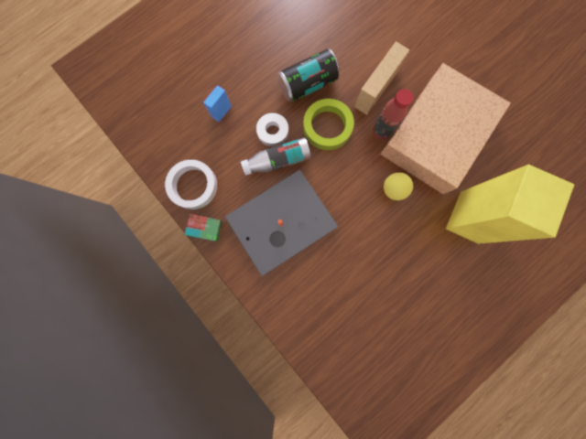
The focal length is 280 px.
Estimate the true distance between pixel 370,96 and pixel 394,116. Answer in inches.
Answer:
3.1 inches.
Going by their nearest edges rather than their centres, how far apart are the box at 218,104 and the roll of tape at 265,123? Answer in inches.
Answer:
3.1 inches.
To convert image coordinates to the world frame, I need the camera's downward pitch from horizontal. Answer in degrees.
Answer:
82 degrees.
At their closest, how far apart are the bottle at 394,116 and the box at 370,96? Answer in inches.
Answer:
1.1 inches.
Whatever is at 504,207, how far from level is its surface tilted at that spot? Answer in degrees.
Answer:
90 degrees.
